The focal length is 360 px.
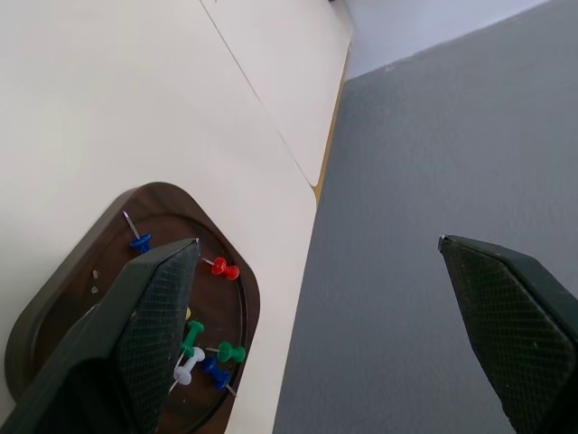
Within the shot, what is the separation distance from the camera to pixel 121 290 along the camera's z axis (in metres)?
0.068

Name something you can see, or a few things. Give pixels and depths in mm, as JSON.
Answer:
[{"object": "pushpins", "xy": [219, 375], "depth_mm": 175}, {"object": "tray", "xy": [53, 299], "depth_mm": 115}]

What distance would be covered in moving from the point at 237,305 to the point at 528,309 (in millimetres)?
162

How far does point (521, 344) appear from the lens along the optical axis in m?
0.066

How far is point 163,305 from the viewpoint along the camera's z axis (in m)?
0.076

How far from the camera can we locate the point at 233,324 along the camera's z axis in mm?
198

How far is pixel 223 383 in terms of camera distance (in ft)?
0.588

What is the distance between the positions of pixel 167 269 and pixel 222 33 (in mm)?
255

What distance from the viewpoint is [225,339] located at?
18.9 cm

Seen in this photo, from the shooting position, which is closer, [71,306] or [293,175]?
[71,306]

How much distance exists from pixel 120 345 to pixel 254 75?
292 millimetres

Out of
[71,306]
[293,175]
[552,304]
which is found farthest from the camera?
[293,175]

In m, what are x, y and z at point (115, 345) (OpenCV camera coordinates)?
(-0.027, 0.021, 0.057)

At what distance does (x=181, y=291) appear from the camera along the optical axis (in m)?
0.090

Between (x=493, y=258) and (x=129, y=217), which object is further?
(x=129, y=217)

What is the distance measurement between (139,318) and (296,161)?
30.3 centimetres

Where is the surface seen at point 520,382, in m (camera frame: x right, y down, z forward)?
(0.044, 0.031, 0.067)

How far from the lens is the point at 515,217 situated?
15.28 inches
